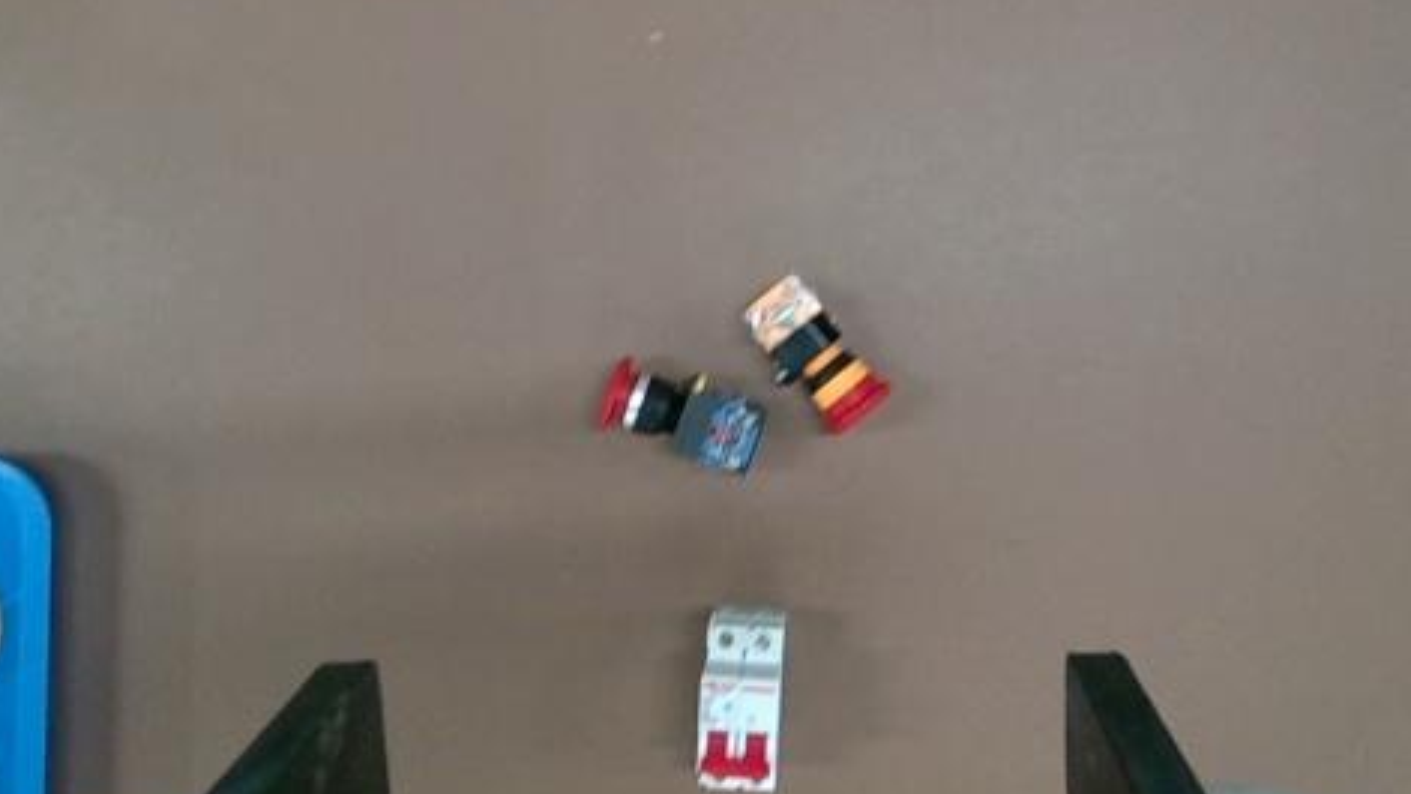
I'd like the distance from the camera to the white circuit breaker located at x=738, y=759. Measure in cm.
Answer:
I'd estimate 51.7 centimeters.
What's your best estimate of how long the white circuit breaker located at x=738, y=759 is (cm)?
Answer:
It's about 8.0 centimeters long.
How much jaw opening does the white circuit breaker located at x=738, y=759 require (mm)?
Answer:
36 millimeters, roughly.
